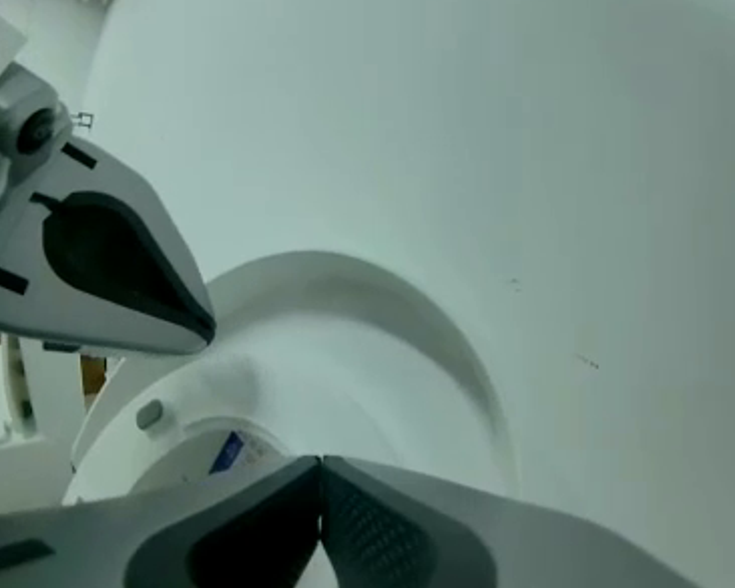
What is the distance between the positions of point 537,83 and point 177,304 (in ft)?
0.89

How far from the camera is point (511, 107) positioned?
0.642 ft

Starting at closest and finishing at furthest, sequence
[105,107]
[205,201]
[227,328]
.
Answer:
[227,328] < [205,201] < [105,107]

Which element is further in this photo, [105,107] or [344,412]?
[105,107]

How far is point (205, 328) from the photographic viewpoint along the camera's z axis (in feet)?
0.46

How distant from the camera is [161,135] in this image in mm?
555

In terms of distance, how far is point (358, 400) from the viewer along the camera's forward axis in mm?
209

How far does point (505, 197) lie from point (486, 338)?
10.0 cm

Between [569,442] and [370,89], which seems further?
[370,89]

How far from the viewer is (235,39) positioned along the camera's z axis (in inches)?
15.26

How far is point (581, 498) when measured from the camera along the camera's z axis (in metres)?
0.17

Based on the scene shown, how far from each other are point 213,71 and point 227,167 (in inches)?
8.70

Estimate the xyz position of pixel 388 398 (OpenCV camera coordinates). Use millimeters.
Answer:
(15, 70, 199)

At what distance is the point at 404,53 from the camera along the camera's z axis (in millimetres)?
237

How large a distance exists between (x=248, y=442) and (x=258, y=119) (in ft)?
1.26

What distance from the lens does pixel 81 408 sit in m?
0.48

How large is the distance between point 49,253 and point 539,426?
286 mm

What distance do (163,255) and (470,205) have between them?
20.1 centimetres

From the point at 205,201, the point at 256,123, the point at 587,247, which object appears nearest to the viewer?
the point at 587,247

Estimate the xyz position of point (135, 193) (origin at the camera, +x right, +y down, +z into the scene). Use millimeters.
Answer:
(-109, -50, 117)

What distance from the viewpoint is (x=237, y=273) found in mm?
207

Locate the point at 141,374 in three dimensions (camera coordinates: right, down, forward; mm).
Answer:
(-212, 75, 233)

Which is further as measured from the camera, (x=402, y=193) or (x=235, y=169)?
(x=235, y=169)
